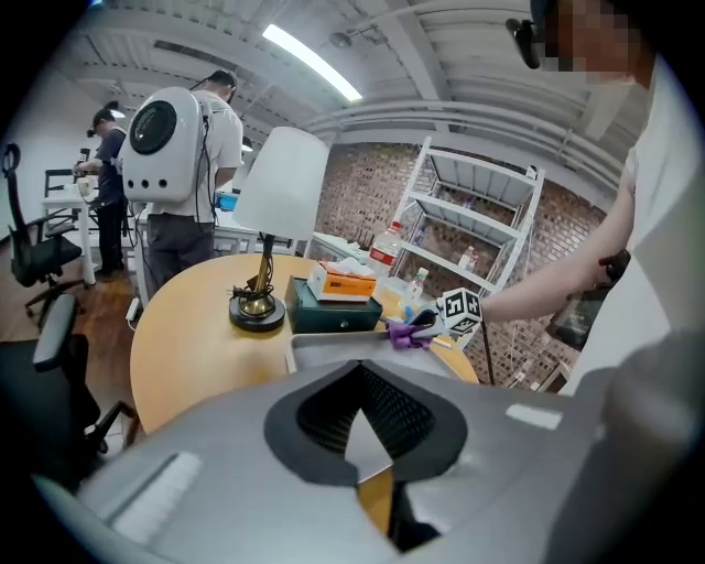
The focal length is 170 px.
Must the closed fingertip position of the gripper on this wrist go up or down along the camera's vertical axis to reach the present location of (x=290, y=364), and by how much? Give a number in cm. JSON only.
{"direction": "down", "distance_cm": 9.2}

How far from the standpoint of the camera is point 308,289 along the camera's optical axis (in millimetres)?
427

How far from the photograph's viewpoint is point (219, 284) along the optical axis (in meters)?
0.394

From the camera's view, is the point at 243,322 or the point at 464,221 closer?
the point at 243,322

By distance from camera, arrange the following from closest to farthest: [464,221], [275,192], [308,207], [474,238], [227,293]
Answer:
[275,192] → [308,207] → [227,293] → [464,221] → [474,238]

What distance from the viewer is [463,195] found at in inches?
59.39

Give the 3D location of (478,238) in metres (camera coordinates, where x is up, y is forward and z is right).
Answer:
(0.441, 1.461, 1.269)

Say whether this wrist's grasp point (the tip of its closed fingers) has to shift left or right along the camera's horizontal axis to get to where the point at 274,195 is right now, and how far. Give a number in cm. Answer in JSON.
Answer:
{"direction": "left", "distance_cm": 13.1}

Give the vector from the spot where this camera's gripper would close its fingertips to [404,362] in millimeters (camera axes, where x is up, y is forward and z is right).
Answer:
(-152, 274, 116)

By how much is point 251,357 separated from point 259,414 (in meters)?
0.271

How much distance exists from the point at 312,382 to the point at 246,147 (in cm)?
408.5

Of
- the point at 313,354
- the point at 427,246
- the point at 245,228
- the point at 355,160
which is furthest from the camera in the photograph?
the point at 355,160

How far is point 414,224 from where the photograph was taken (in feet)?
6.040

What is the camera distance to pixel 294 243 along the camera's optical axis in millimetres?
2993

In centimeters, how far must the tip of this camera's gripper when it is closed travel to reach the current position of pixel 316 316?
27.5

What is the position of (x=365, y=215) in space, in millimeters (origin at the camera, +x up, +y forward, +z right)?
(940, 2275, 140)

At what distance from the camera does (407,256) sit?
1967mm

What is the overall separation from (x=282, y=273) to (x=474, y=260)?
143.5cm

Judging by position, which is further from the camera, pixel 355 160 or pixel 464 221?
pixel 355 160

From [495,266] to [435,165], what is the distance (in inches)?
44.65

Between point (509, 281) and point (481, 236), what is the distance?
0.534 m

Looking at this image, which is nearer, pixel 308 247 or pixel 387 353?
pixel 387 353

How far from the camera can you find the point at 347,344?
375 mm

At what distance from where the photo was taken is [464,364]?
1.577 ft

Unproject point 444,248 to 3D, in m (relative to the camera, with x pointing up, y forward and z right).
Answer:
(0.358, 1.671, 0.971)

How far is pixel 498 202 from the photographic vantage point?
4.144ft

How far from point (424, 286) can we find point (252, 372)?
1.890 metres
